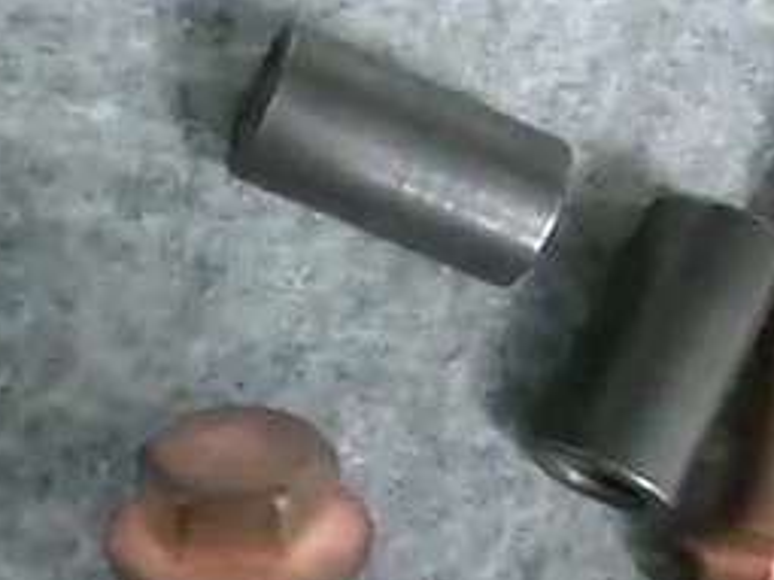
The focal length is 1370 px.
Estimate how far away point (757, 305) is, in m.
0.156
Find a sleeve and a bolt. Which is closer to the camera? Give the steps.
Sleeve: pixel (399, 153), depth ≈ 14.5 cm
Bolt: pixel (241, 539), depth ≈ 11.2 cm
Depths: 11.2 < 14.5
Closer to the camera: bolt
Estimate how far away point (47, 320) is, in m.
0.149
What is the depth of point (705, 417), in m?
0.153
